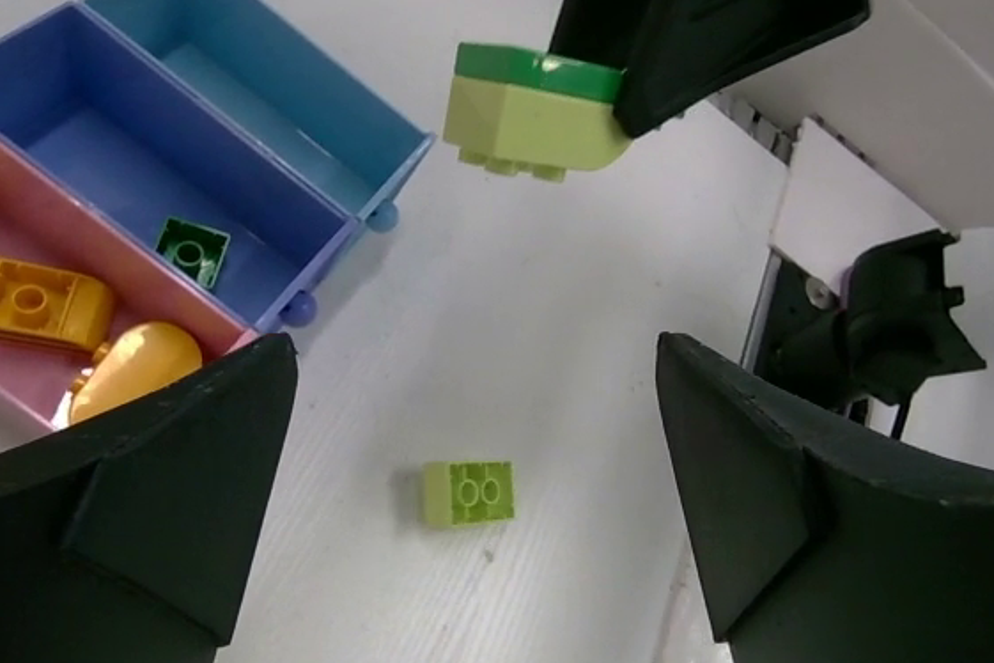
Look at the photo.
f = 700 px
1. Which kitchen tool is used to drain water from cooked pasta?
A colander
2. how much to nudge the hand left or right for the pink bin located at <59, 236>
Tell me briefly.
19.2 centimeters to the left, more or less.
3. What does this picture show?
Black grippers are seen over a white surface with toy building bricks, some of them sorted into colourful bins.
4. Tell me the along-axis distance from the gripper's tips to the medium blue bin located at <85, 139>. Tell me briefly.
Still 20.2 centimeters.
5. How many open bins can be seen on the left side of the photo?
Three
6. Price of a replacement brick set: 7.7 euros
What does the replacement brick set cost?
7.7 euros
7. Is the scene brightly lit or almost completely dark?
Brightly lit
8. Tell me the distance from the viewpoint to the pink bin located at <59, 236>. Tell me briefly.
31.0 centimeters from the camera.
